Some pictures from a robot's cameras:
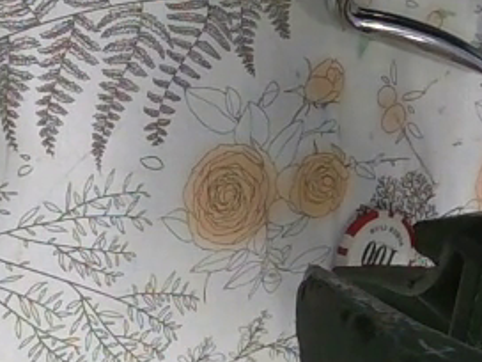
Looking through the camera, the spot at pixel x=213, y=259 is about 289 mm away.
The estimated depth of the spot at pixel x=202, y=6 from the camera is 265 mm.
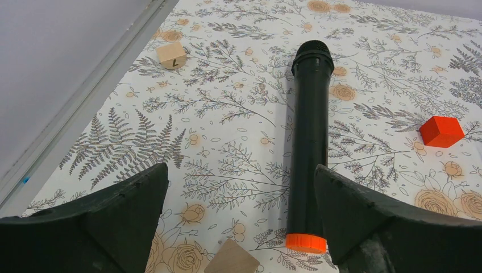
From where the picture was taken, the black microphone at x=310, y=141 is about 235 mm away.
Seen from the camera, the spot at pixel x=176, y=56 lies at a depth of 316 mm.
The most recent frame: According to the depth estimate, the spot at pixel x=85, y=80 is 371 mm from the camera.
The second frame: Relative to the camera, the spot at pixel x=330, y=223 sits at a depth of 122 mm.
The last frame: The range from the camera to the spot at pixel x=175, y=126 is 279 mm.
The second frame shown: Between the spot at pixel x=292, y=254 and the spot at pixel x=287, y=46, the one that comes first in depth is the spot at pixel x=292, y=254.
